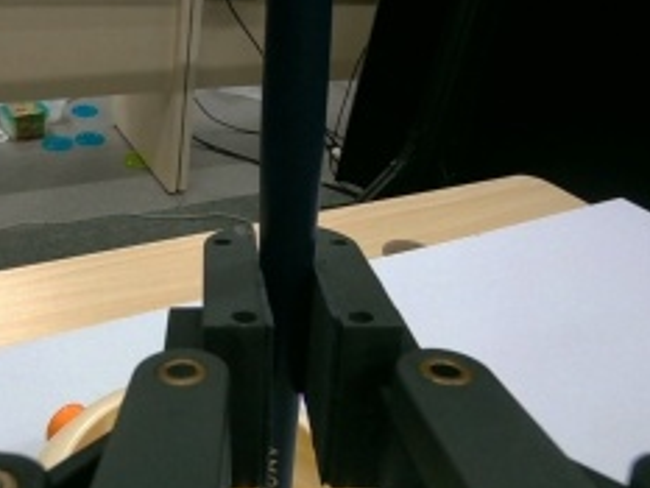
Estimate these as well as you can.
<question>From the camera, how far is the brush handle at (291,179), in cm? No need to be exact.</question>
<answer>I'd say 9 cm.</answer>
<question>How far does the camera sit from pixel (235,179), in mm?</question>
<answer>Depth: 1902 mm.</answer>
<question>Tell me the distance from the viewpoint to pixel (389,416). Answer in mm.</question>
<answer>It's 81 mm away.</answer>
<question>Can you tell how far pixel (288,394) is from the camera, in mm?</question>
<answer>The depth is 102 mm.</answer>
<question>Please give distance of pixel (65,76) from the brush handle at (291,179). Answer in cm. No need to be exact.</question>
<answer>approx 150 cm</answer>
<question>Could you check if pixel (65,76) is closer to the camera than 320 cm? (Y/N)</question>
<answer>Y.</answer>
